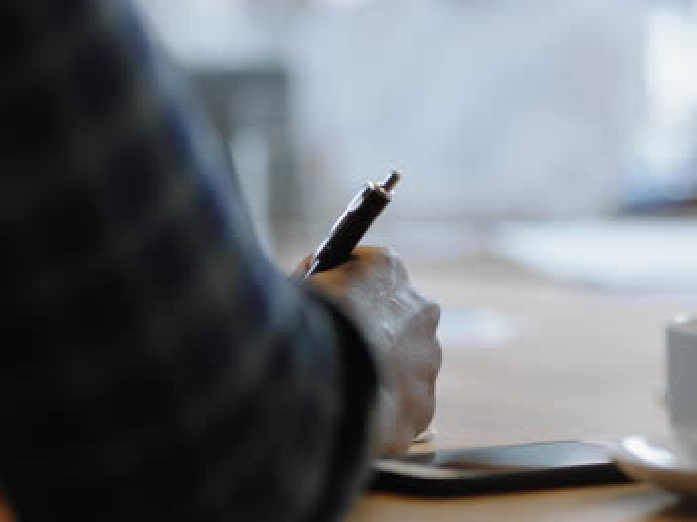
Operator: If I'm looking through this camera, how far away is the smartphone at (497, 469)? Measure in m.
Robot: 0.924 m
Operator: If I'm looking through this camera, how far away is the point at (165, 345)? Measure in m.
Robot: 0.678 m
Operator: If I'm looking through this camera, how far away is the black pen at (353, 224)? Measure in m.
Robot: 0.966 m
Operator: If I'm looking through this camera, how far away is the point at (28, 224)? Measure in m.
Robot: 0.658 m
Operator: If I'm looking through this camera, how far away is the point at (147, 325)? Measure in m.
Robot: 0.675 m
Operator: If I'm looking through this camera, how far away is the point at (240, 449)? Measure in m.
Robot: 0.693 m
